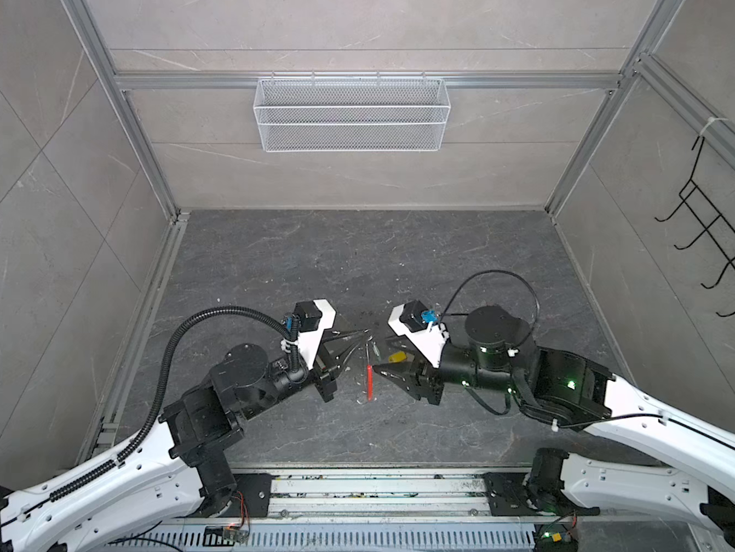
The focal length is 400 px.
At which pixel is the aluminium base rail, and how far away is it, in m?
(300, 496), 0.762 m
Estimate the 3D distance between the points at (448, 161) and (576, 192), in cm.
40.4
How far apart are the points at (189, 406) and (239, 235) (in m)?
0.70
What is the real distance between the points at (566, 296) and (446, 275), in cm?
31.2
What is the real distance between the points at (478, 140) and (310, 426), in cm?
82.5
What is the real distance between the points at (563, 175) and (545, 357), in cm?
83.6
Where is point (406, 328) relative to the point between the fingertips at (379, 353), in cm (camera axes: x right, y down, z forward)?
2.8, -6.0, -9.4
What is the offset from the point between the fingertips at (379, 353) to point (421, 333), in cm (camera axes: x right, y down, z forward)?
4.5, -5.6, -10.5
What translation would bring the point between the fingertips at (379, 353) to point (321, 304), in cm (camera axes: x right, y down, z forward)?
-8.6, -9.1, -9.2
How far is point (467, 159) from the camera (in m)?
1.14
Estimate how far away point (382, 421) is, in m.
0.84
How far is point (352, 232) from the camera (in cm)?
117.6
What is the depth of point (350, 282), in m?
1.06
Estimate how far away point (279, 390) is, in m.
0.54
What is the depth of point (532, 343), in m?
0.48
